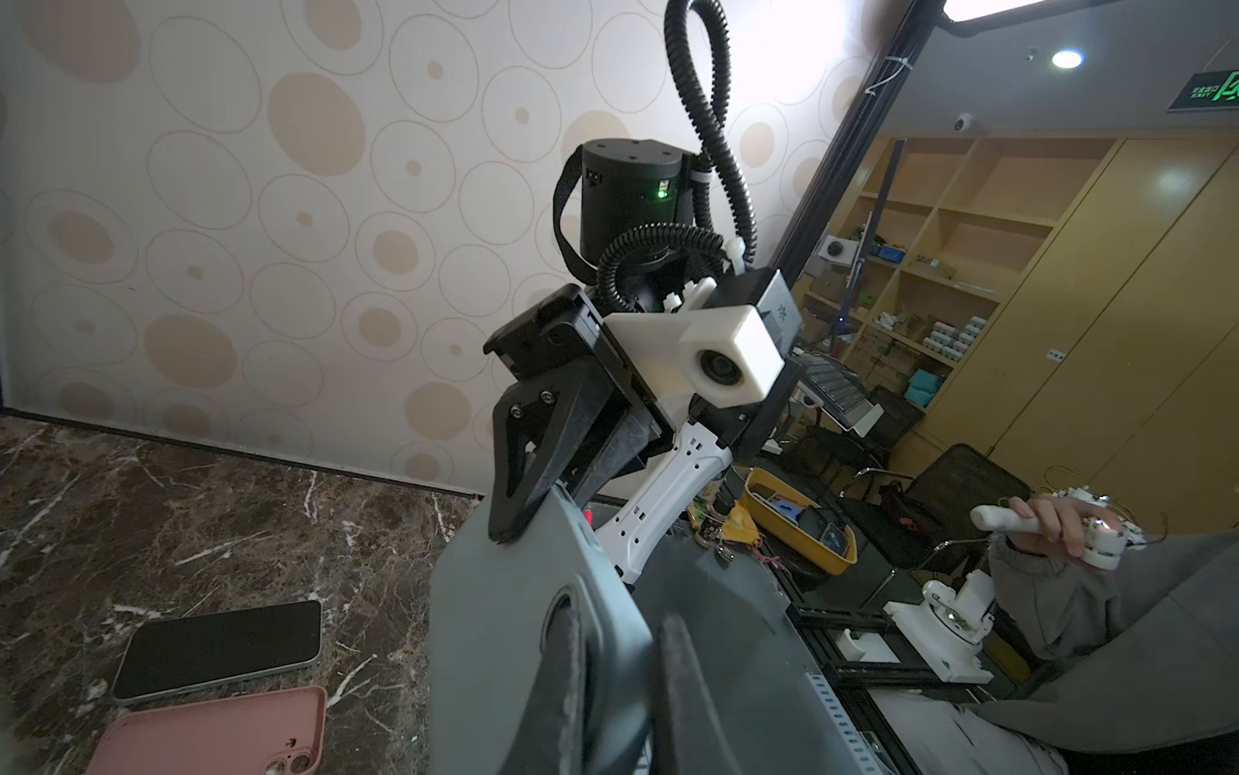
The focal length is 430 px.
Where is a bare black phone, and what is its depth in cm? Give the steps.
Position in the image: (217, 648)
Edge pixels: (209, 614), (224, 683)
Size in the image = √((224 - 209)² + (683 - 614)²) = 71 px
Physical size ≈ 6.9 cm
Depth = focal length · physical size / size in the image = 430 · 6.9 / 71 = 41.8 cm
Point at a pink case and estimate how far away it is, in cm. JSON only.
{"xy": [215, 734], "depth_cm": 36.8}
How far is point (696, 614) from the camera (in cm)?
71.9
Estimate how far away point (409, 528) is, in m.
0.631
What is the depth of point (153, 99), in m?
0.495
